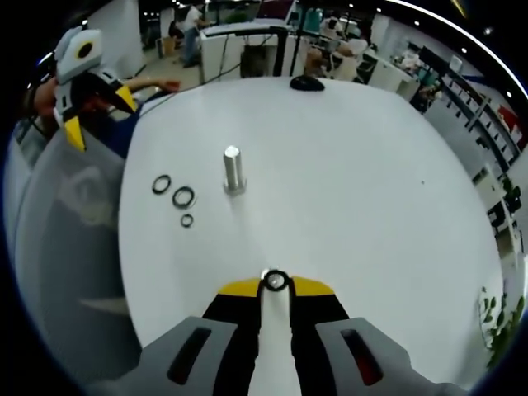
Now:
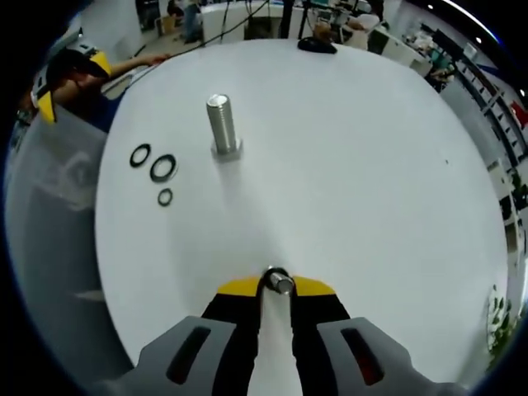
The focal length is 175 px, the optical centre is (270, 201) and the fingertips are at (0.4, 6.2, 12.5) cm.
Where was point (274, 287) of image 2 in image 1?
[274, 288]
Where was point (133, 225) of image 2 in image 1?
[158, 242]
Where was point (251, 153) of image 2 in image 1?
[253, 183]
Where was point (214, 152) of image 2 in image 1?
[225, 187]
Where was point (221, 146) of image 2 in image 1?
[232, 183]
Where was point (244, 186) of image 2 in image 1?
[250, 215]
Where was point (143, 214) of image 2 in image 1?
[166, 233]
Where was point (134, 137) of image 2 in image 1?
[153, 167]
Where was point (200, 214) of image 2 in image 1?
[217, 234]
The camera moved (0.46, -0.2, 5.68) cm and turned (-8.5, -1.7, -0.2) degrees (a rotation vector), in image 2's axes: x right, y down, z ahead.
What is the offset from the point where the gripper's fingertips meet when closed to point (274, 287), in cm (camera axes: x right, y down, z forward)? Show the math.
Match in image 1: (274, 288)
Lens distortion: too large to triangulate
Depth by eye ≈ 12.3 cm
Right of the camera ≈ 0.3 cm
Down from the camera ≈ 6.6 cm
Offset = (right, down, depth) - fingertips = (0.3, 6.6, 12.3) - (0.4, 6.2, 12.5) = (-0.1, 0.4, -0.2) cm
Between the fingers? yes
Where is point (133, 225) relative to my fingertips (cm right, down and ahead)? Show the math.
Match in image 1: (158, 242)
Lens distortion: too large to triangulate
Depth by eye ≈ 13.8 cm
Right of the camera ≈ -14.1 cm
Down from the camera ≈ 2.5 cm
Offset = (right, down, depth) - fingertips = (-14.1, 2.5, 13.8) - (0.4, 6.2, 12.5) = (-14.5, -3.7, 1.3) cm
Between the fingers? no
